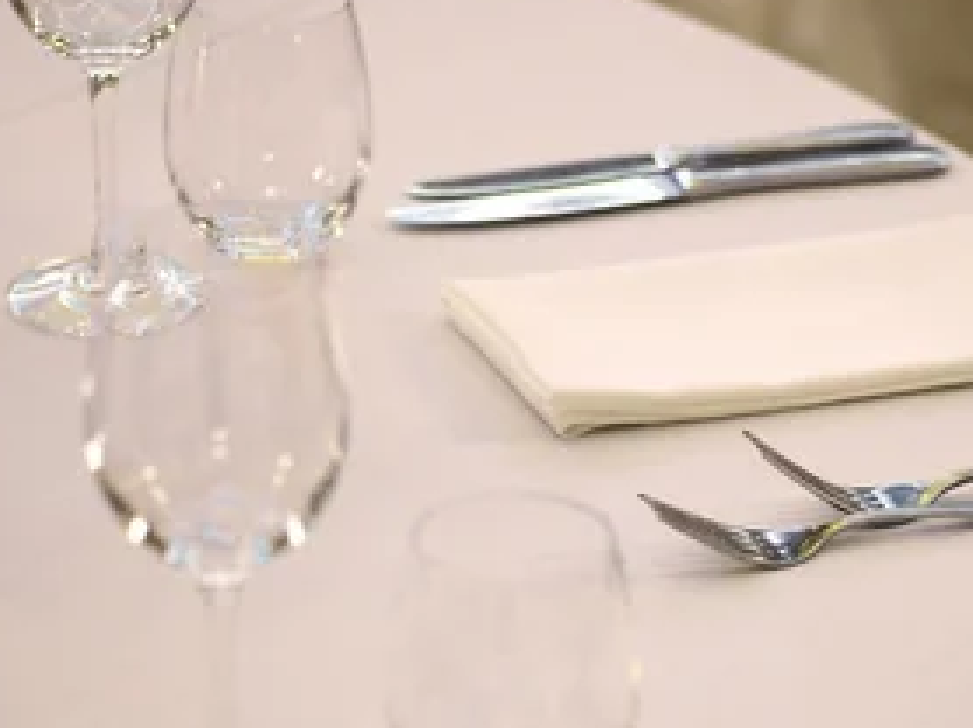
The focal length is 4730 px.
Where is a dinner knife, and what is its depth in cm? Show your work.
Location: (677, 180)
Edges: (390, 208), (943, 152)
Span in pixels = √((943 - 390)² + (208 - 152)²) = 556 px
True span ≈ 20.6 cm
Distance from the camera = focal length · true span / span in pixels = 4730 · 20.6 / 556 = 175.2 cm
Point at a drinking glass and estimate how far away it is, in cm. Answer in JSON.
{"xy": [218, 516], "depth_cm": 123.8}
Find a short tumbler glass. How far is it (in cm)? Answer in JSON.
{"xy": [512, 673], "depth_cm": 122.6}
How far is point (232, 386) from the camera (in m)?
1.213
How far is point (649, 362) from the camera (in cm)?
157.6
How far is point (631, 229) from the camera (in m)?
1.726
